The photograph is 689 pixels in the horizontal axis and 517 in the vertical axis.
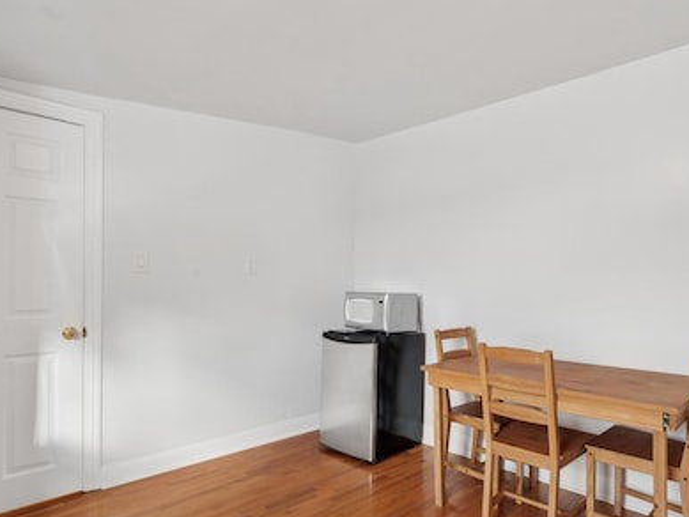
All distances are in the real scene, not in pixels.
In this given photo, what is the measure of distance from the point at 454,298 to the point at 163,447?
6.88 ft

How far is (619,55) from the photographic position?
2296 mm

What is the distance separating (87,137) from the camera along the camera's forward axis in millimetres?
2957

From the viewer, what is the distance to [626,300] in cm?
233

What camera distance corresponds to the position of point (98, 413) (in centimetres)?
290

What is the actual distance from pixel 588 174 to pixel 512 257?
2.11 ft

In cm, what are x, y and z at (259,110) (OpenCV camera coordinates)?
(-52, -95, 328)

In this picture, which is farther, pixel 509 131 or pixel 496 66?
pixel 509 131

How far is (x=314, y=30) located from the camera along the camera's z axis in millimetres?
2187

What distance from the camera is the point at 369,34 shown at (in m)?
2.19

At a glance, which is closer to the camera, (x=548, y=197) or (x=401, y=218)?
(x=548, y=197)

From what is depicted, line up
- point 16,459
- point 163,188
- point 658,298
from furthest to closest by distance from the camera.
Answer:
point 163,188 → point 16,459 → point 658,298

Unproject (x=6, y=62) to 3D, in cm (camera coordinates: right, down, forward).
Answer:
(-160, -93, 259)

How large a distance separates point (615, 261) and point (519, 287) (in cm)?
58

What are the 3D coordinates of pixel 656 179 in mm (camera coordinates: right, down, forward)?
(1563, -392, 2262)

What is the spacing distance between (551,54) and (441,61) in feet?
1.75

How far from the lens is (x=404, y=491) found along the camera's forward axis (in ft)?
8.62

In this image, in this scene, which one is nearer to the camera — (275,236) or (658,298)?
(658,298)

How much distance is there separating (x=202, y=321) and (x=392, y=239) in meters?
1.49

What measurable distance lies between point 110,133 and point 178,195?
1.60 ft

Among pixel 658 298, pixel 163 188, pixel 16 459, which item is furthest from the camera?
pixel 163 188

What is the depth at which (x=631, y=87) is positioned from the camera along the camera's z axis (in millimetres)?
2370

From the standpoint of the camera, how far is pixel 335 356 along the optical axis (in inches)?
131
